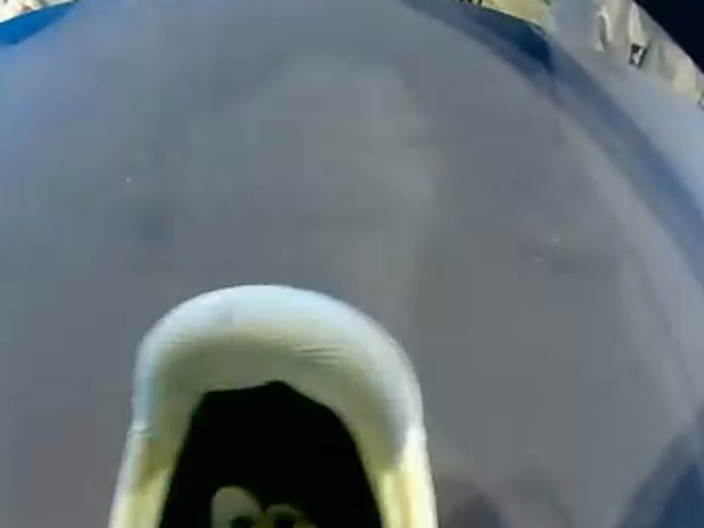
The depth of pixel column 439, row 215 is twenty-three centimetres.
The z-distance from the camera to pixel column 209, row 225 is twenty centimetres.
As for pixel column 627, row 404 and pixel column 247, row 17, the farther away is pixel column 247, row 17.
